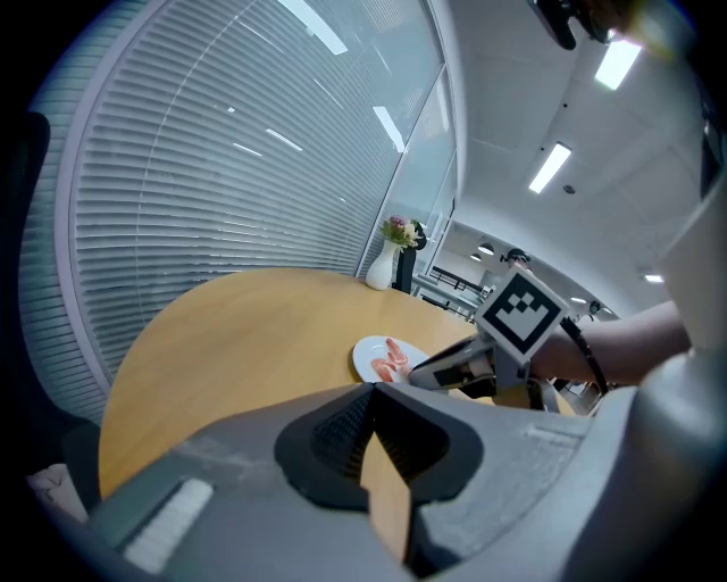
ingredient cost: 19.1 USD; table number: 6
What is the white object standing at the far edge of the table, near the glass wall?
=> A vase of flowers
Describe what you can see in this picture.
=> Your gripper is over a wooden table with a white plate of pinkish-orange food, another hand-held gripper reaching towards it, and a vase of flowers near a glass wall with blinds.
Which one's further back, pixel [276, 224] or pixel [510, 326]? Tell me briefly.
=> Pixel [276, 224] sits farther back.
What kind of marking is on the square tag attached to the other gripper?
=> A black-and-white blocky pattern
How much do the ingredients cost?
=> The ingredients cost 19.1 USD.
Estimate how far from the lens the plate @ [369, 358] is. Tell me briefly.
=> It's roughly 22.6 cm from the lens.
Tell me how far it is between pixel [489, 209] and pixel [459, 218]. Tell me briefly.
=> roughly 64.1 cm
